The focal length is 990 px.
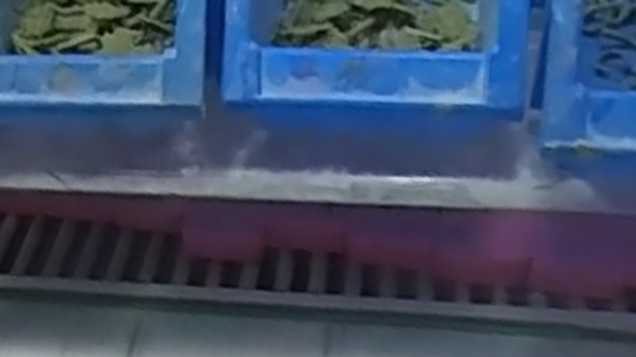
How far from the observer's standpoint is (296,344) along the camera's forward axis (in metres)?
0.489

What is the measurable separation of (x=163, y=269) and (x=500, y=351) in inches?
7.09

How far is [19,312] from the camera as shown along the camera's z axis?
1.663ft

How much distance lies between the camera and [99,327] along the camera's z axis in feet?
1.635

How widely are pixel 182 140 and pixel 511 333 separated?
187 millimetres

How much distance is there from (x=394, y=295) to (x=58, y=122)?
19.5 cm

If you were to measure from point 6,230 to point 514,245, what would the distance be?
0.283 meters

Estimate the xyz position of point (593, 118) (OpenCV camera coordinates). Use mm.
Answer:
(102, -23, 396)

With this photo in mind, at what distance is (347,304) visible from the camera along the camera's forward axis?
1.701ft

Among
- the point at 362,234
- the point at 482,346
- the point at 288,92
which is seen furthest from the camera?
the point at 362,234

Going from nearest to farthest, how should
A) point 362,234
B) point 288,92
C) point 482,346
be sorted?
point 288,92 → point 482,346 → point 362,234

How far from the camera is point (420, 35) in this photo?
48.8cm

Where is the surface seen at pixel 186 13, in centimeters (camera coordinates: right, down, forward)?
(-5.6, -7.0, 41.8)

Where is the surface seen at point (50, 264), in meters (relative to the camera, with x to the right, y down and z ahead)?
(-0.151, 0.049, 0.544)

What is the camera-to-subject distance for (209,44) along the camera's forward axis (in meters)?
0.421

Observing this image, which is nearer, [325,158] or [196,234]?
[325,158]

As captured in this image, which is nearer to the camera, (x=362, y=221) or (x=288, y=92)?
(x=288, y=92)

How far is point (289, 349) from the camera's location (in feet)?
1.594

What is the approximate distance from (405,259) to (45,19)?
0.741ft

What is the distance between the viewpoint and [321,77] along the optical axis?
1.387 ft

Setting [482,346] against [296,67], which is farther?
[482,346]

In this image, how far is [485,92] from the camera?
1.368 feet
